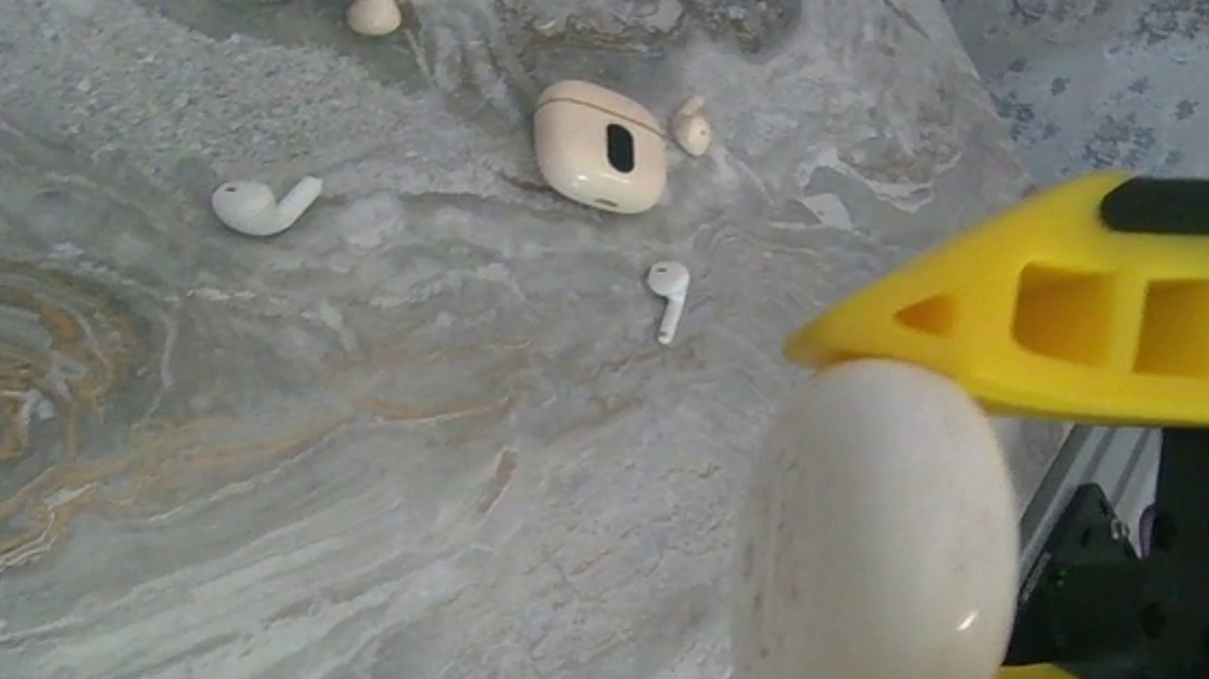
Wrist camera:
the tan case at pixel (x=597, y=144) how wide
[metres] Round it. 0.05 metres
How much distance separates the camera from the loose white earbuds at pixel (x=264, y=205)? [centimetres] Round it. 24 centimetres
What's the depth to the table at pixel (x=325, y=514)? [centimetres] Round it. 24 centimetres
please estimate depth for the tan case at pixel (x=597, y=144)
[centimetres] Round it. 31 centimetres
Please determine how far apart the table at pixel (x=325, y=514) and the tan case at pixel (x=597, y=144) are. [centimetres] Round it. 16 centimetres
